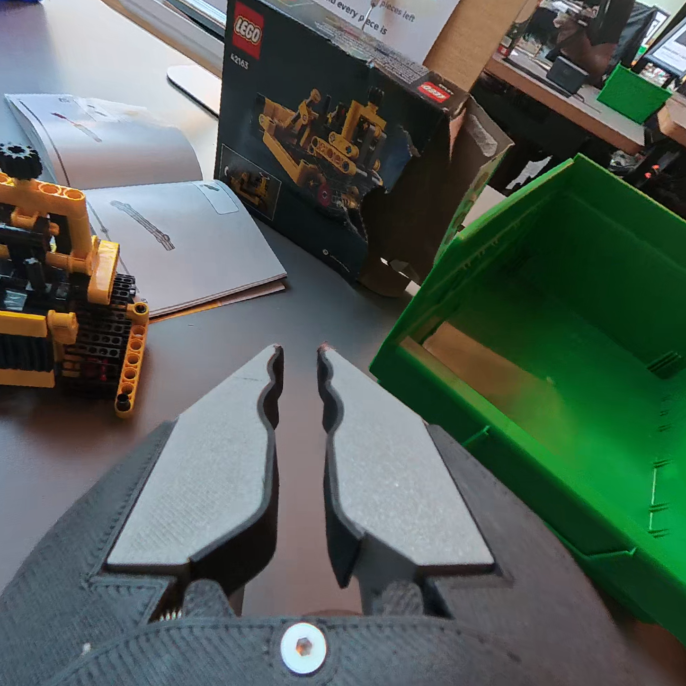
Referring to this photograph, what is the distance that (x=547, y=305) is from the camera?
15.66 inches

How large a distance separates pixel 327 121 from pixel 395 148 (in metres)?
0.047

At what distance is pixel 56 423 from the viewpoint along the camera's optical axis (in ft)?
0.491

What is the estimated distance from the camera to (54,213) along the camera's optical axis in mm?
144

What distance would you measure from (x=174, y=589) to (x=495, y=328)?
324mm

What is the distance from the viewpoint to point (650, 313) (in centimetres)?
37.9

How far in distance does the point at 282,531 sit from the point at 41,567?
118 millimetres

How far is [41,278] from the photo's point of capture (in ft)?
0.424

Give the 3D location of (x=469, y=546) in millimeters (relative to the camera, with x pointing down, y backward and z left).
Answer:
(36, -66, -22)

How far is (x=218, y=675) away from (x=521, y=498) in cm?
18.2

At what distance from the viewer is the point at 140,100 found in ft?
1.178

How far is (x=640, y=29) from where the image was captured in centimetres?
204.3

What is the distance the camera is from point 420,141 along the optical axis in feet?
0.743

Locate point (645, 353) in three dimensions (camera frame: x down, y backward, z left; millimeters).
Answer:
(15, -393, -279)

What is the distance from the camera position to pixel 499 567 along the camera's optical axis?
63 millimetres

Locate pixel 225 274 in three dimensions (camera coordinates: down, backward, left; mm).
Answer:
(-42, -242, 77)
